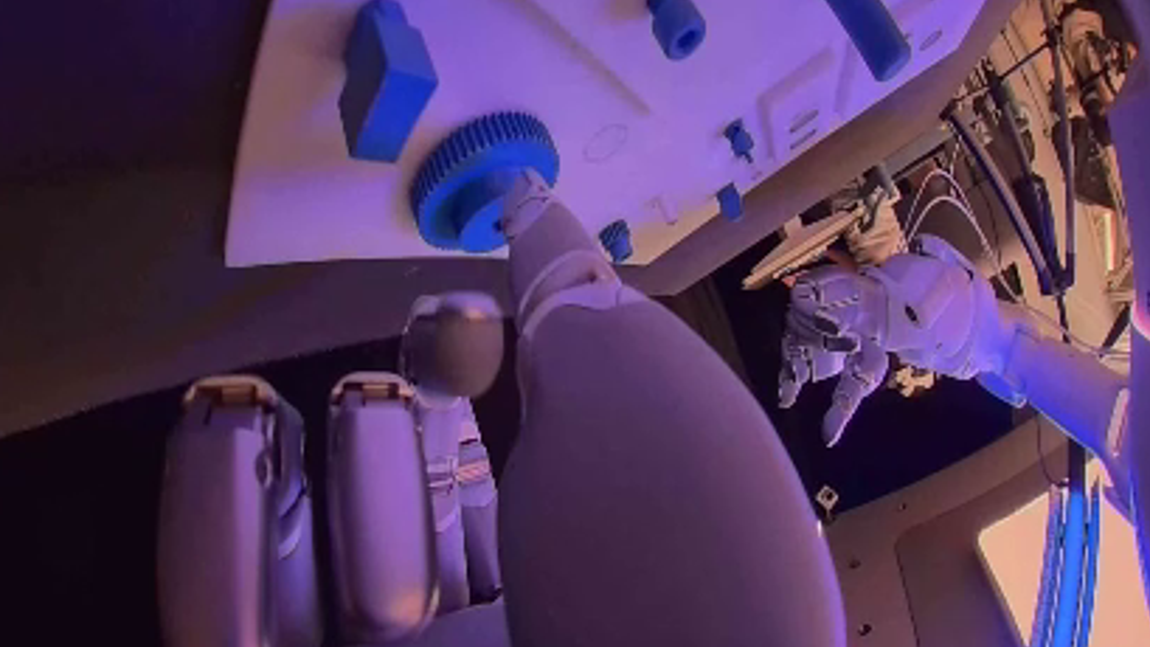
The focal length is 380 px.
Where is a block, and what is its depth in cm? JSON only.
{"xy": [386, 74], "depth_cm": 6.3}
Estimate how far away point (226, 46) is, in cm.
6.1
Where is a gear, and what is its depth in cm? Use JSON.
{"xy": [479, 175], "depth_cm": 12.8}
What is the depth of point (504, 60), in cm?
10.0
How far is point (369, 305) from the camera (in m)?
0.22
